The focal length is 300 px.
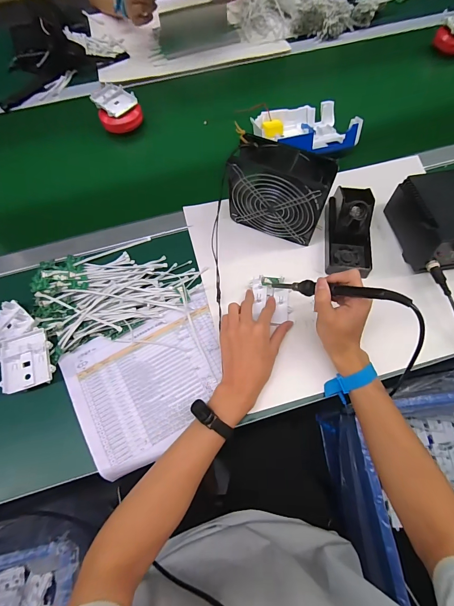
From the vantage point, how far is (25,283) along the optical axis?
20.04 inches

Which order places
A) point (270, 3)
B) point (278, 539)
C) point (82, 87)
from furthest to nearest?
point (270, 3) → point (82, 87) → point (278, 539)

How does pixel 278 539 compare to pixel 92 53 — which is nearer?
pixel 278 539

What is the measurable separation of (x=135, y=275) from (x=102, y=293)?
5.7 centimetres

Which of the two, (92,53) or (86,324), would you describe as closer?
(86,324)

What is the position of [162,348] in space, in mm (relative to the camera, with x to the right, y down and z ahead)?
(-101, 71, 475)

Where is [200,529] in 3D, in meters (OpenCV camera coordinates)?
(-0.042, 0.366, 0.491)

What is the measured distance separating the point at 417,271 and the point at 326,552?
0.432 meters

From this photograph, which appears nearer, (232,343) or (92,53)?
(232,343)

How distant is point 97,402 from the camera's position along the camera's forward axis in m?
0.441

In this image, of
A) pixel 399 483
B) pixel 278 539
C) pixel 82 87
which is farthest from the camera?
pixel 82 87

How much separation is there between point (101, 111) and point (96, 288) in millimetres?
392

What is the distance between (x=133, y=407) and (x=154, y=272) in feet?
0.688

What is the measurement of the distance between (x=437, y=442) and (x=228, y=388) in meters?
0.636

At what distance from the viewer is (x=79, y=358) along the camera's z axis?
46.7 cm

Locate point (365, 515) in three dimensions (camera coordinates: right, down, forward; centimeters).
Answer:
(24.2, 37.1, 52.3)

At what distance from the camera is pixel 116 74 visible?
0.715 metres

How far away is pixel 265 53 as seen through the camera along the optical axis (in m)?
0.727

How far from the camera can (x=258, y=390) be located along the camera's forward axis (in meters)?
0.405

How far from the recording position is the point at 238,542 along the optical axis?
1.452 ft

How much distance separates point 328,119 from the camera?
0.630 meters

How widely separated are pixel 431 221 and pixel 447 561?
42.1cm

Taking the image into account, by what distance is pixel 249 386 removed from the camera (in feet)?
1.312
